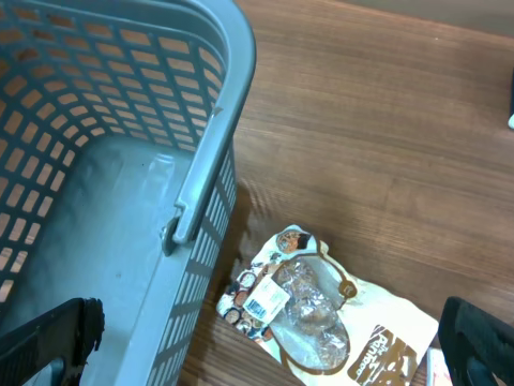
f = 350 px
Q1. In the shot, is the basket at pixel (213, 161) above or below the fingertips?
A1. above

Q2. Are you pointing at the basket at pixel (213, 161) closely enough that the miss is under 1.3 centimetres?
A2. no

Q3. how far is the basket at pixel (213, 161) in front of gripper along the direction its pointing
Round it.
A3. 11 centimetres

